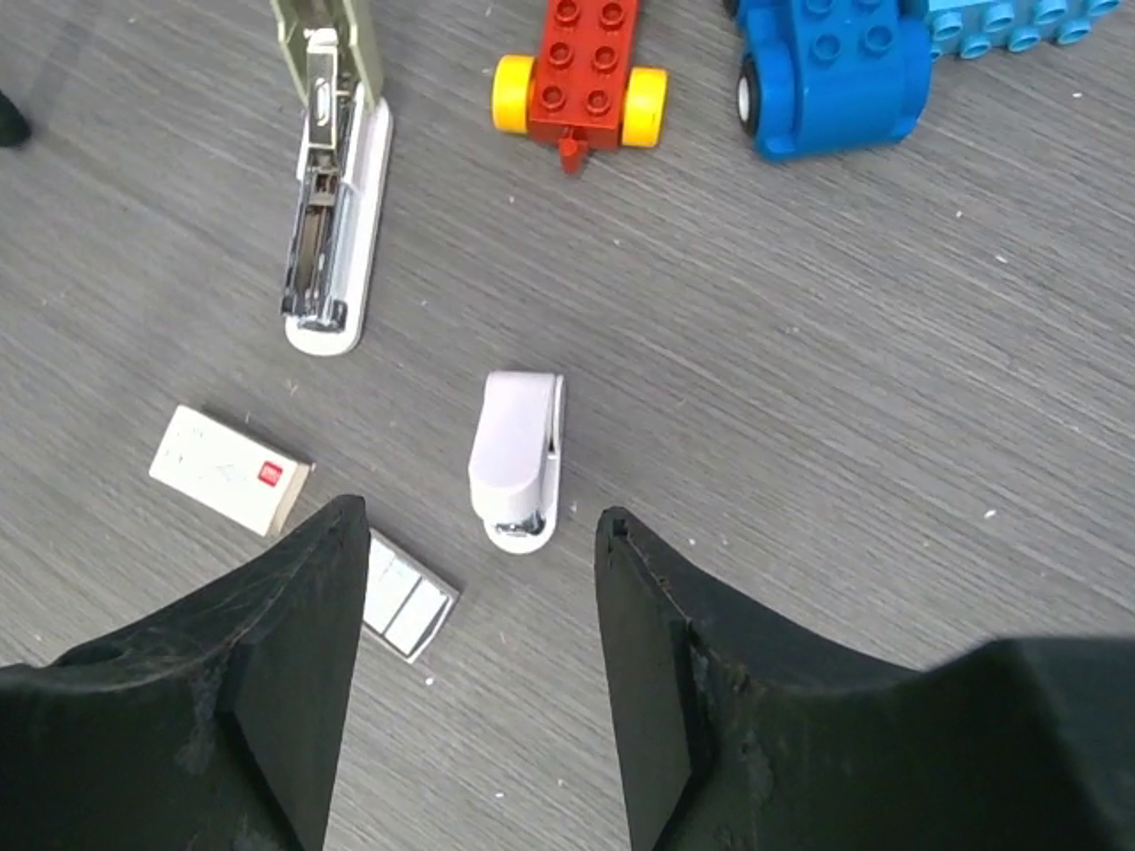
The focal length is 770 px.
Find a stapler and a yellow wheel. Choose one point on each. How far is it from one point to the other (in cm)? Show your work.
Stapler: pixel (518, 442), depth ≈ 25.0 cm
Yellow wheel: pixel (648, 78), depth ≈ 26.9 cm
Offset in the image plane ≈ 13.6 cm
Depth offset = 26.9 - 25.0 = 1.9 cm
Straight-line distance = √(offset in the image plane² + depth offset²) = √(13.6² + 1.9²) = 13.7 cm
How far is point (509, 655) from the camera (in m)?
0.29
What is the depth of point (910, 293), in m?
0.28
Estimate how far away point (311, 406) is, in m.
0.31
